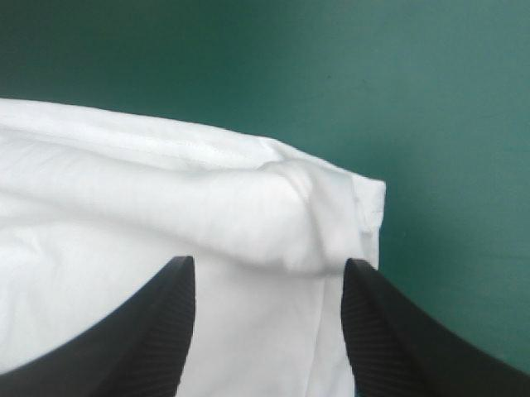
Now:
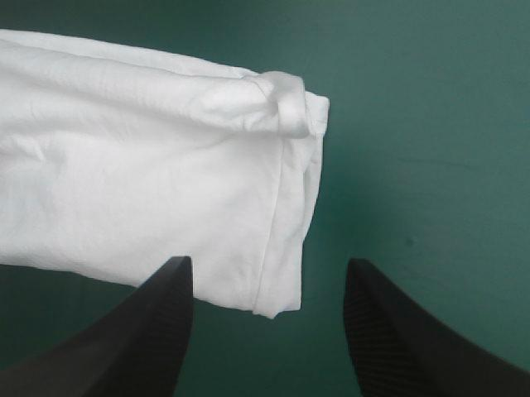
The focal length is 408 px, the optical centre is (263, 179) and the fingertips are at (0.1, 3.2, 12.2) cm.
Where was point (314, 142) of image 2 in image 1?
[368, 239]
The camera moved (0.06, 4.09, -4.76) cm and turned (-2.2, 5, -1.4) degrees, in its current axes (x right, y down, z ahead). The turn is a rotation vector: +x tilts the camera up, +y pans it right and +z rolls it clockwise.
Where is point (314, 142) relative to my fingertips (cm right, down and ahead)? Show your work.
In image 1: (368, 239)
Lens distortion: small
Without the rotation = (368, 239) rotated by (2.2, -5, 1.4) degrees = (329, 224)
Disparity in y = 224 - 142 = 82 px
Pixels from centre = 224 - 179 = 45 px
Depth = (focal length * move down - pixels from centre * move ahead) / disparity = (408 * 4.09 - 45 * (-4.76)) / 82 = (1668.72 - (-214.2)) / 82 = 1882.92 / 82 = 23.0 cm
Right of the camera = (x - centre x) * depth / focal length = (314 - 263) * 23.0 / 408 = 2.9 cm
Down from the camera = (y - centre y) * depth / focal length = (142 - 179) * 23.0 / 408 = -2.1 cm
From the fingertips = (right, down, depth) - fingertips = (2.9, -2.1, 23.0) - (0.1, 3.2, 12.2) = (2.8, -5.3, 10.8) cm
Would the fingertips close on that exact spot? no
